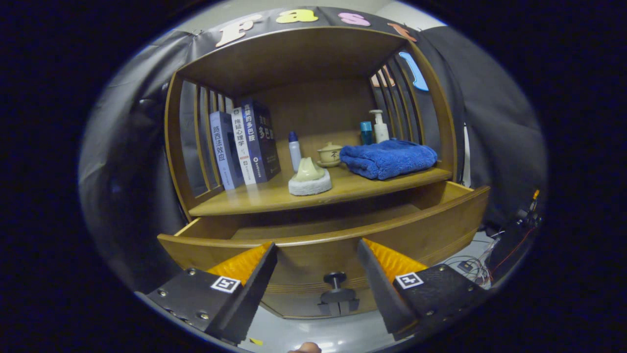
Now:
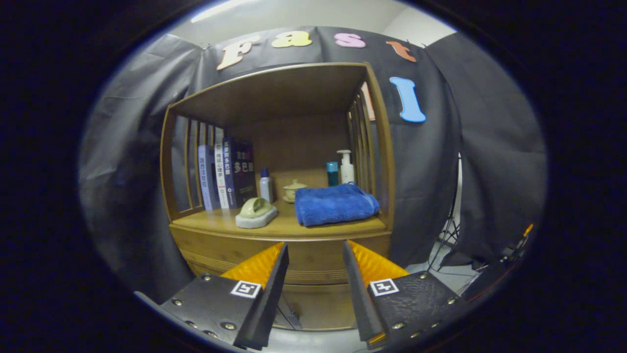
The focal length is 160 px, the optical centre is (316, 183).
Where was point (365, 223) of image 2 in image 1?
[431, 171]
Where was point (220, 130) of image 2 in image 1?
[230, 100]
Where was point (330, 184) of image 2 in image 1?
[367, 143]
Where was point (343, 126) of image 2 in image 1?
[367, 89]
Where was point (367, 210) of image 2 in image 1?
[431, 158]
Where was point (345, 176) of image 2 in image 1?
[381, 134]
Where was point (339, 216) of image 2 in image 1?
[412, 165]
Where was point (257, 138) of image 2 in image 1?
[274, 105]
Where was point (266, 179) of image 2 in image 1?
[296, 144]
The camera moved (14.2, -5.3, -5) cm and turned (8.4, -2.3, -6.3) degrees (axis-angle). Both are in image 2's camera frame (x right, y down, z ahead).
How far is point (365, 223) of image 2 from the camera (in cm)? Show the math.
In image 1: (431, 171)
Lens distortion: too large to triangulate
Estimated depth ≈ 29.7 cm
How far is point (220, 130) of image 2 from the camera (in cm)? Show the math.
In image 1: (230, 100)
Lens distortion: too large to triangulate
Estimated depth ≈ 56.4 cm
